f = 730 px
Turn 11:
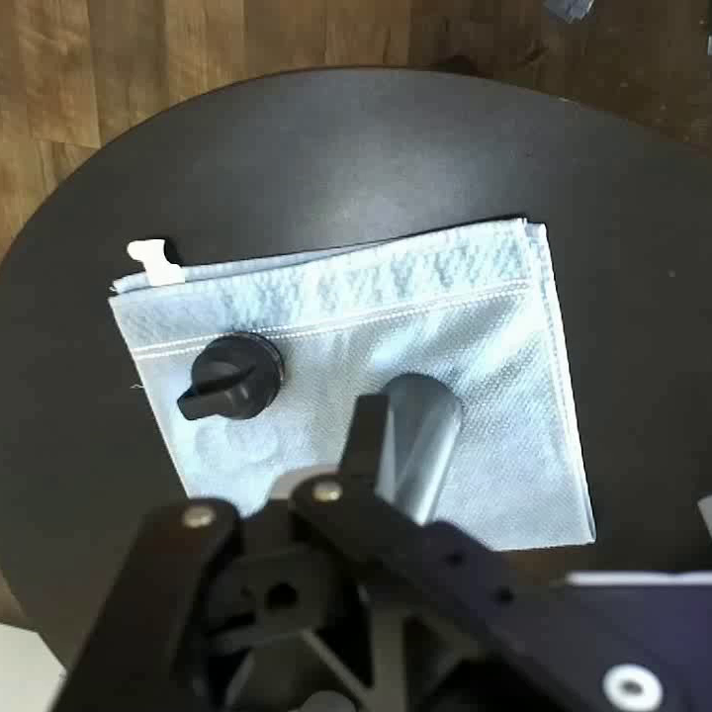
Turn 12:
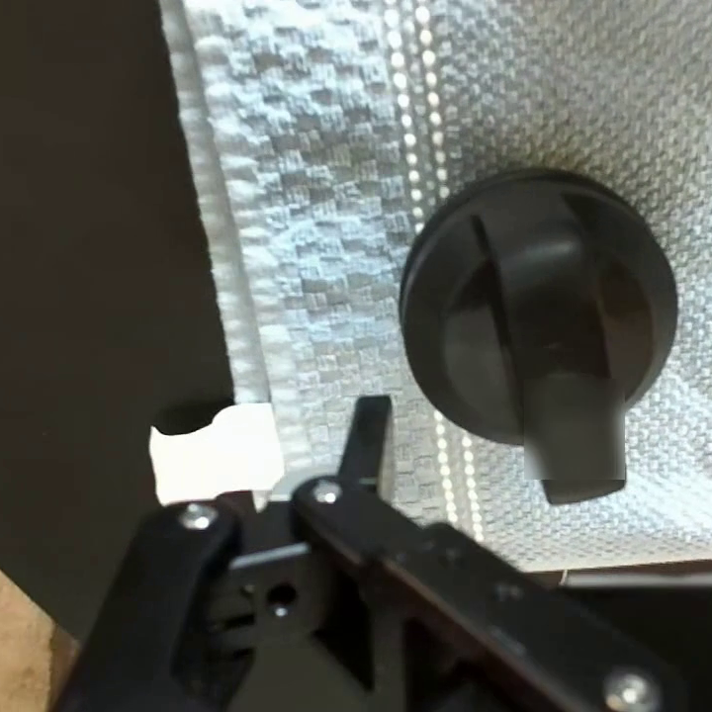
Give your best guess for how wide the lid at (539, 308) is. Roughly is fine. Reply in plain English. Around 0.08 m across.
